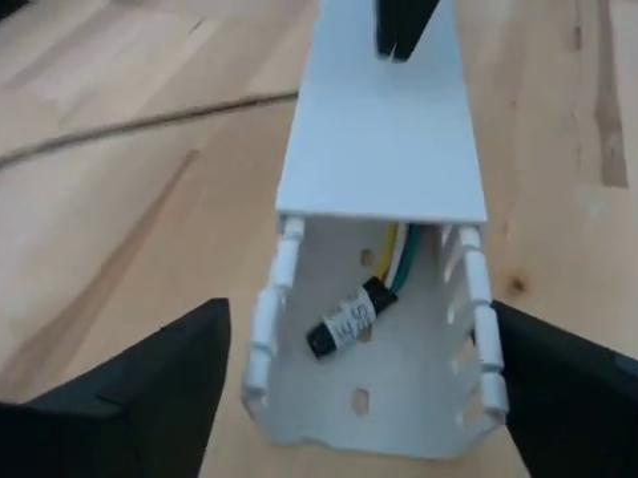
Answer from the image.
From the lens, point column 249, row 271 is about 6.6 inches away.
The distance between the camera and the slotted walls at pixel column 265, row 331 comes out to 3.6 inches.
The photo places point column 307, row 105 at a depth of 5.2 inches.
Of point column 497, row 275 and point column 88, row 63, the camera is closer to point column 497, row 275.
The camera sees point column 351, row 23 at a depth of 6.3 inches.
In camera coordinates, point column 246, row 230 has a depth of 7.1 inches.
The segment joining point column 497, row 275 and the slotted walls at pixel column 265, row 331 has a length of 4.2 inches.
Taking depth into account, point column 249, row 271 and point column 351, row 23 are 4.0 inches apart.
